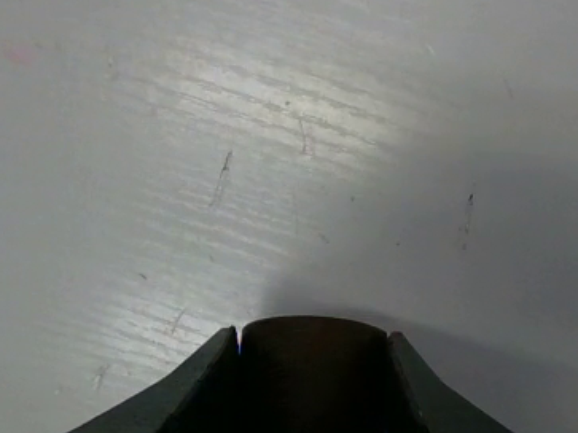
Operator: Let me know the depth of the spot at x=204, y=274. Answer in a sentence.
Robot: In camera coordinates, the spot at x=204, y=274 has a depth of 172 millimetres.
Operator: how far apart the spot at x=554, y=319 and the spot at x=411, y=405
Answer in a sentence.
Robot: In the real scene, the spot at x=554, y=319 and the spot at x=411, y=405 are separated by 78 millimetres, point to point.
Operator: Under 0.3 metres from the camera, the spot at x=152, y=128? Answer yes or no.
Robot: yes
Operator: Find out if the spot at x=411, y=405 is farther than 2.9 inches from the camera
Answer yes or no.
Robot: yes
